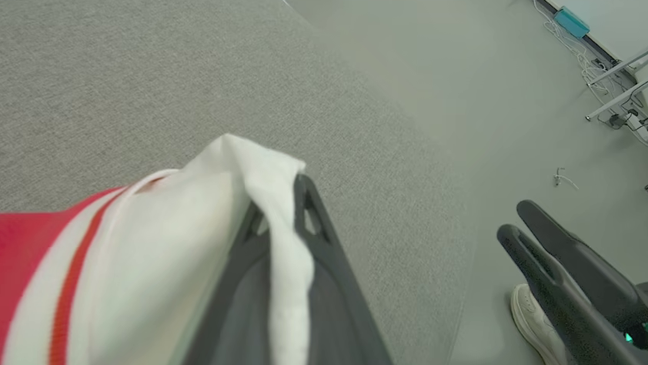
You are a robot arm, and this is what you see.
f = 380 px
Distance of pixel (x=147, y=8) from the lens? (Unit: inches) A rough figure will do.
Around 12 in.
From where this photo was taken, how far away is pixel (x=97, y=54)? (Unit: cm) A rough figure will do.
Around 24 cm.
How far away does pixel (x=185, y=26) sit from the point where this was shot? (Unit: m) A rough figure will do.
Around 0.31 m.
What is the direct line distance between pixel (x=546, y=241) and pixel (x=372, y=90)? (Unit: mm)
Around 271 mm.
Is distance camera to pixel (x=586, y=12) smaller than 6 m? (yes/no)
Yes.
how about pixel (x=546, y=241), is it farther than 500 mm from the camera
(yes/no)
No.
